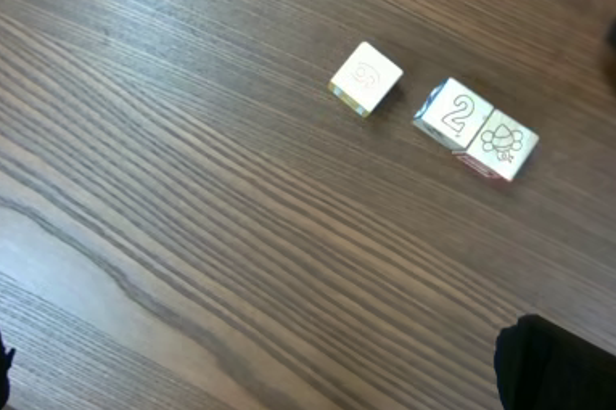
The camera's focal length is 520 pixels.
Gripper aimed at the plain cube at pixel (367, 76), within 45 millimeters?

no

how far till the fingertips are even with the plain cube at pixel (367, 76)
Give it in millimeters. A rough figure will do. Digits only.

216

